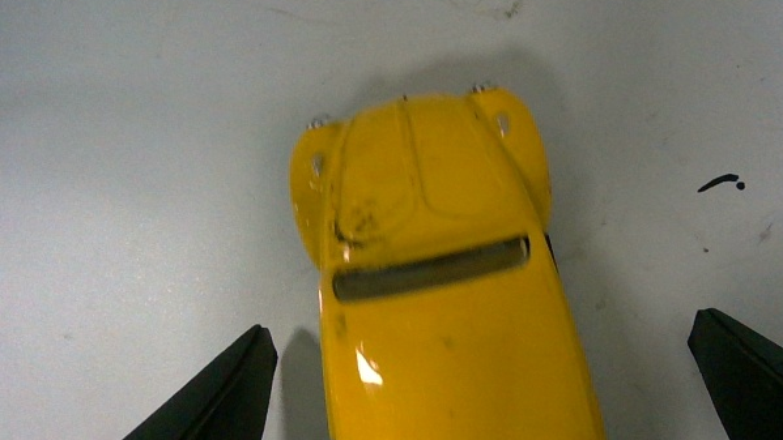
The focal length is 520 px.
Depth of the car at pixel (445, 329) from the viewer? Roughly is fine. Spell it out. Three inches
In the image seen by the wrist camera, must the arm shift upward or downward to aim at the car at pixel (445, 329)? Up
